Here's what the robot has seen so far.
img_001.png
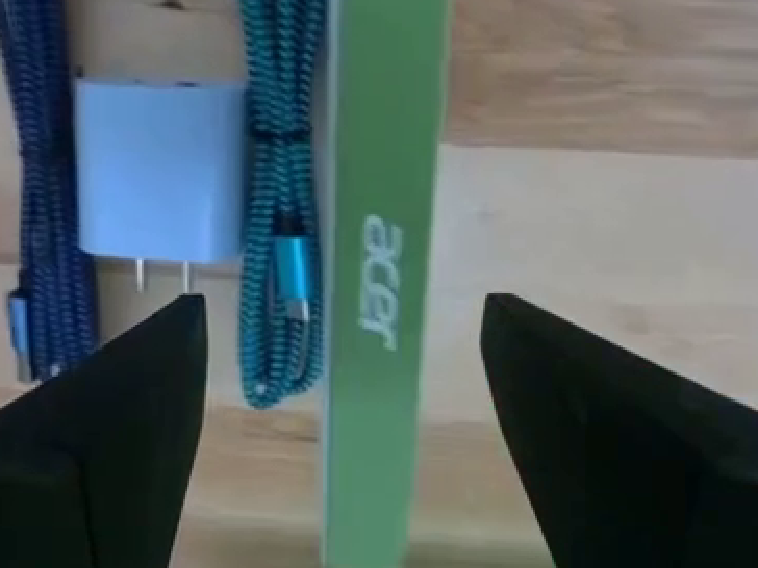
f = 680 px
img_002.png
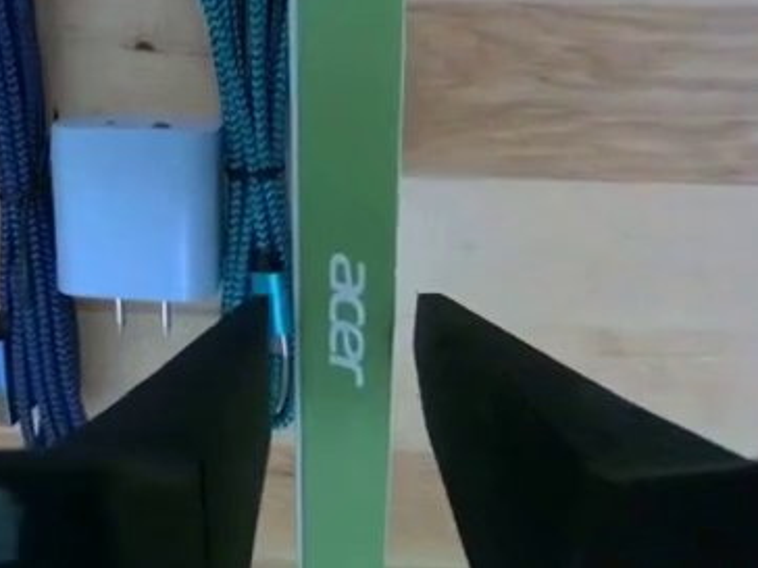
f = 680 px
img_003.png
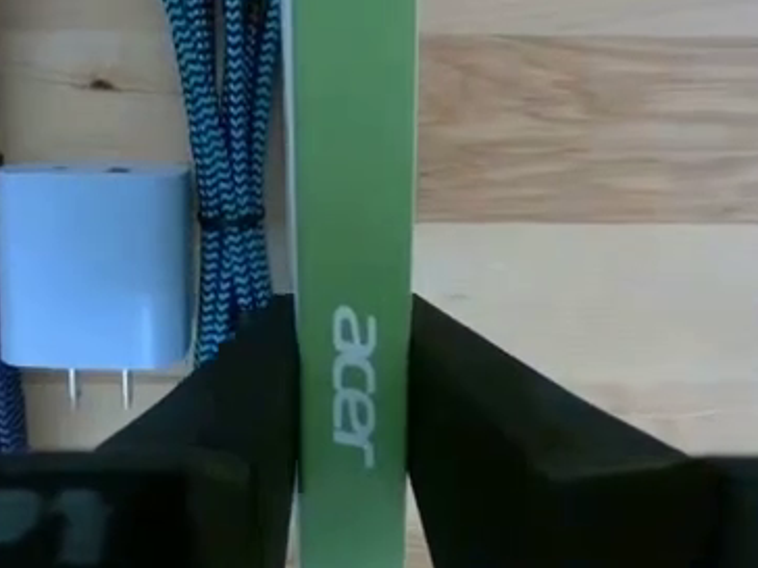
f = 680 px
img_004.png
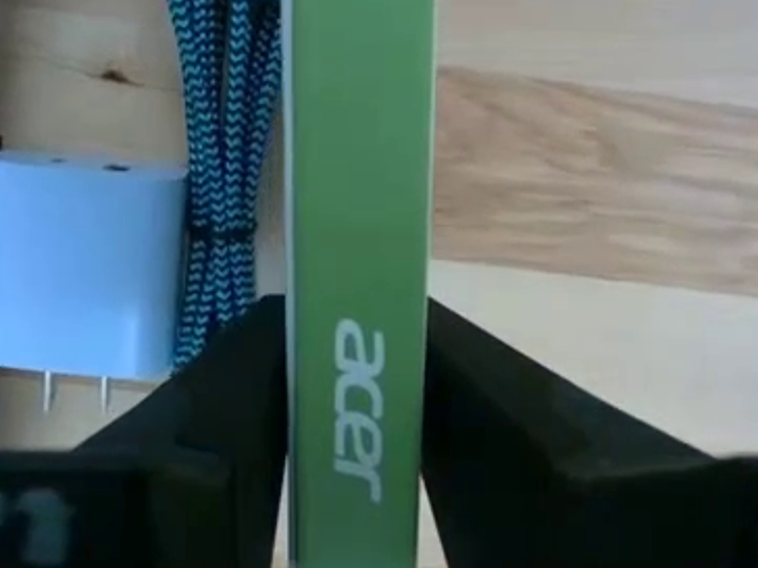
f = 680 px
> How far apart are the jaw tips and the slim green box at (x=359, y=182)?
4.3 centimetres
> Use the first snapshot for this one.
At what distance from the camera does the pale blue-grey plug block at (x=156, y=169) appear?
16.3 centimetres
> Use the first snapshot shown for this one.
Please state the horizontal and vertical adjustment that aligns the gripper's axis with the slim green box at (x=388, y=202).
0.5 centimetres to the right and 2.1 centimetres up
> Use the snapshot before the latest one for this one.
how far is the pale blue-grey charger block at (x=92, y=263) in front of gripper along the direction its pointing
3.5 centimetres
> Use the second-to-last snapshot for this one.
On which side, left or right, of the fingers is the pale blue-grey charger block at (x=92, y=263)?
Left
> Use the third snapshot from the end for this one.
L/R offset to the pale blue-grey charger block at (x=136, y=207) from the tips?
4.8 centimetres to the left
